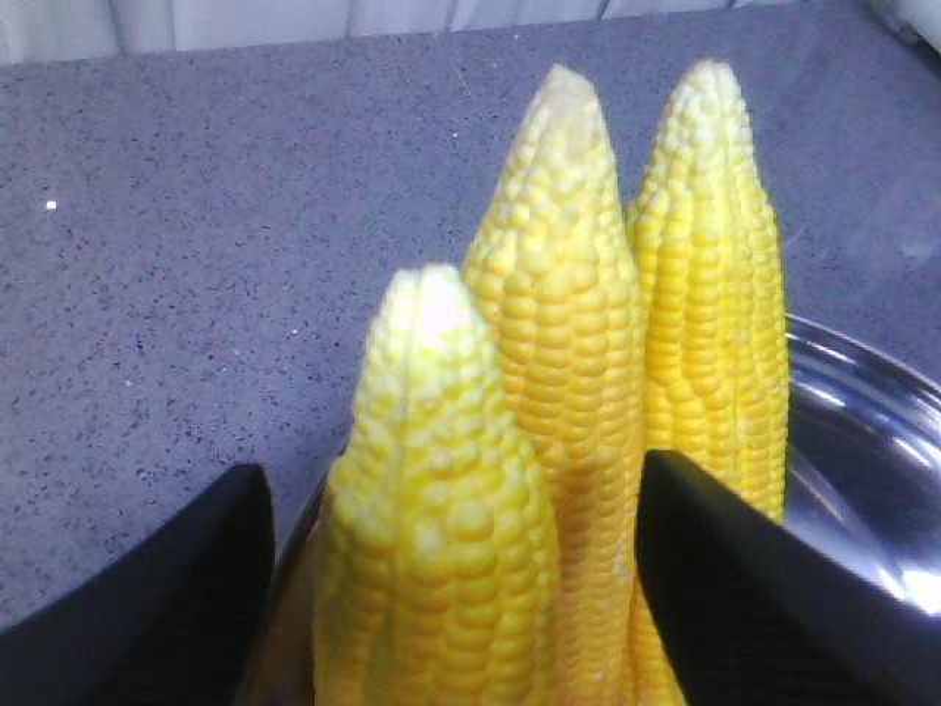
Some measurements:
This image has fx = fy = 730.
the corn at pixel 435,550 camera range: 10.9 centimetres
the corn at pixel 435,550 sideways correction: 0.3 centimetres left
